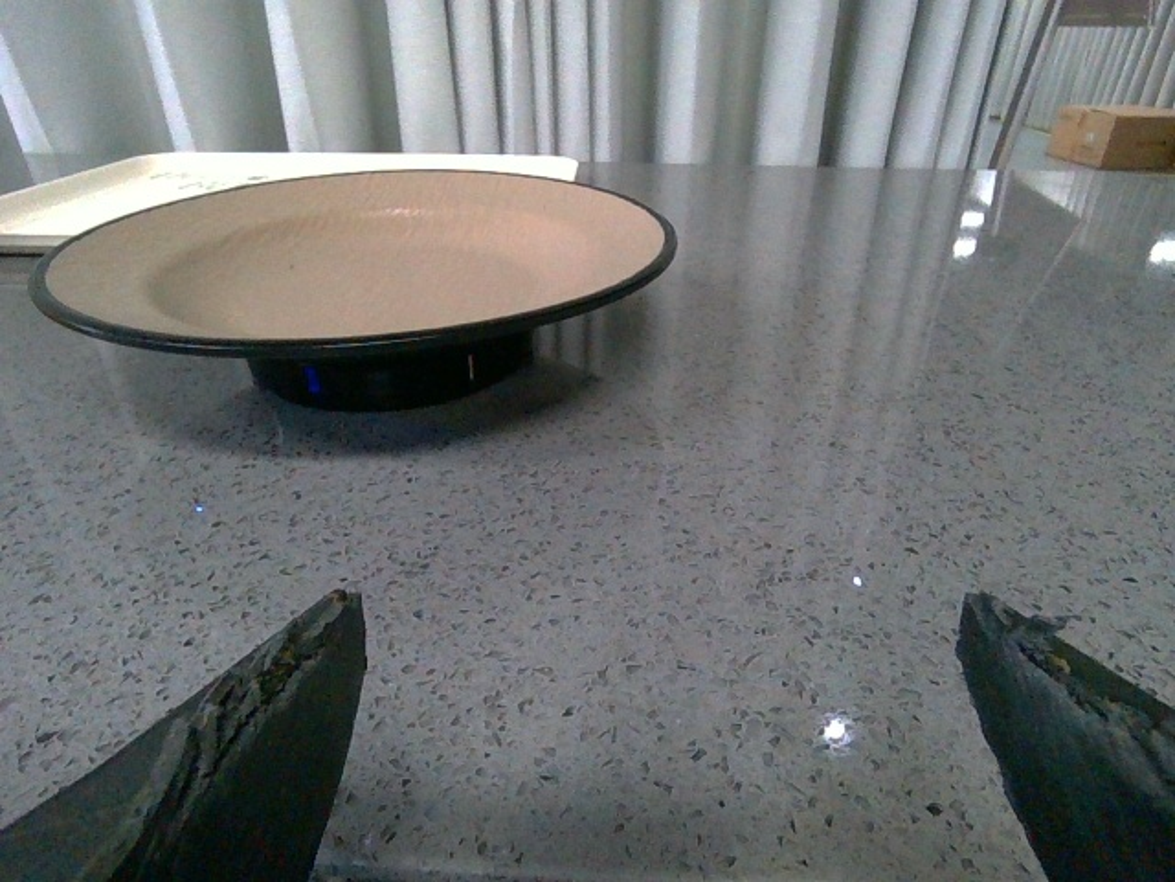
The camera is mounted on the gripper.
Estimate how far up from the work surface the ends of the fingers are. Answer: 2.0 in
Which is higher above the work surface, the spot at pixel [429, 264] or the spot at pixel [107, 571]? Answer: the spot at pixel [429, 264]
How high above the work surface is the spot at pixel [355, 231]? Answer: 1.2 in
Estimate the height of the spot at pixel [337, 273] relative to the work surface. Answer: 0.8 in
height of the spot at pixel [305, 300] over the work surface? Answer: 0.7 in
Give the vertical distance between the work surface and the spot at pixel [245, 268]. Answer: 1.1 in
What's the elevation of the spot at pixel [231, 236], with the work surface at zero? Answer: 1.5 in
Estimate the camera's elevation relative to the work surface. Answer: 4.8 in
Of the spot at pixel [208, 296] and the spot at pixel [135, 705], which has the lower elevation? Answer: the spot at pixel [135, 705]
